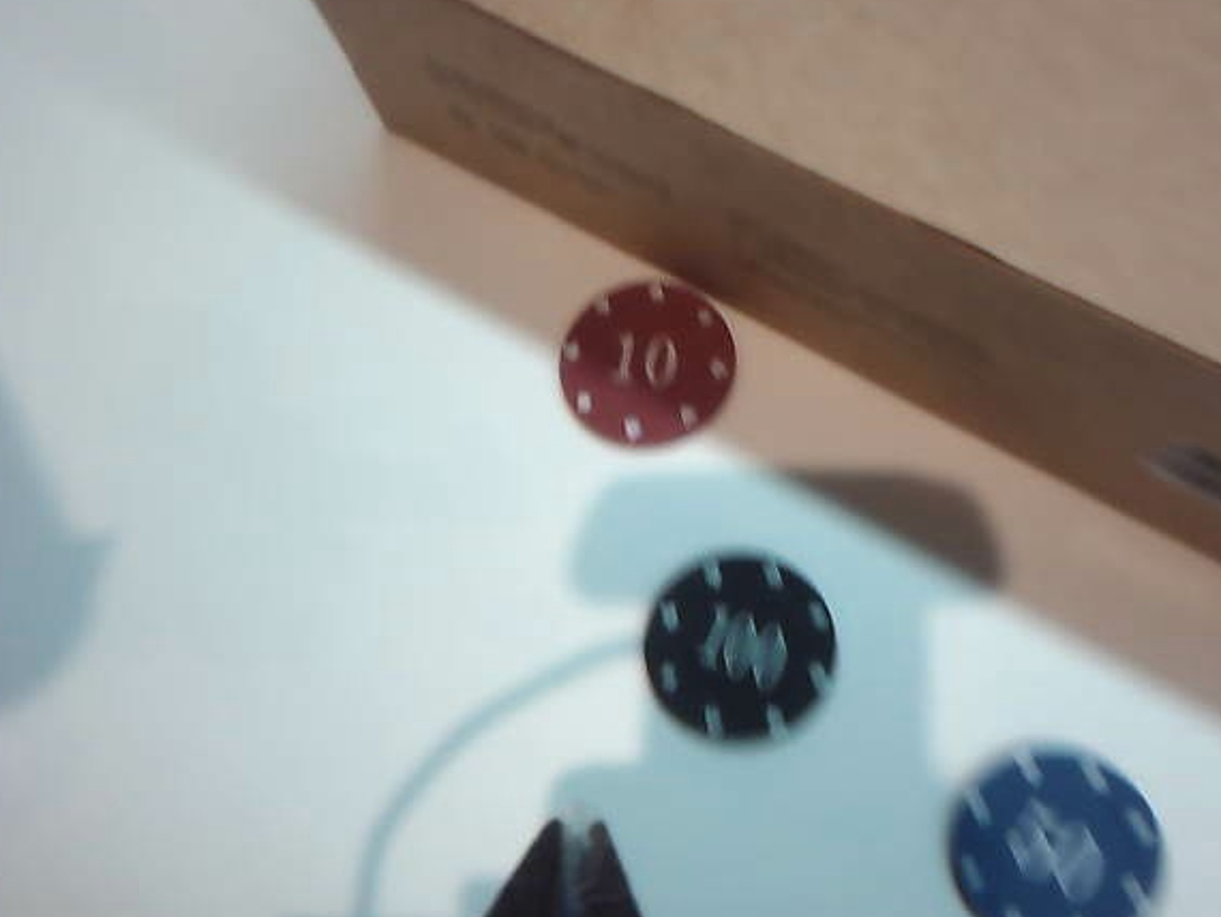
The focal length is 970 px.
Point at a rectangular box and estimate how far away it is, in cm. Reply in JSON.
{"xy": [1018, 170], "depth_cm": 14.4}
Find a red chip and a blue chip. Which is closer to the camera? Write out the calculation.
Red chip: at (645, 363), depth ≈ 21.1 cm
Blue chip: at (1054, 843), depth ≈ 18.4 cm
Compare the depths: 18.4 < 21.1
Closer to the camera: blue chip
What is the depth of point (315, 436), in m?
0.214
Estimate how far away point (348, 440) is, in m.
0.214
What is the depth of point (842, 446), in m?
0.204
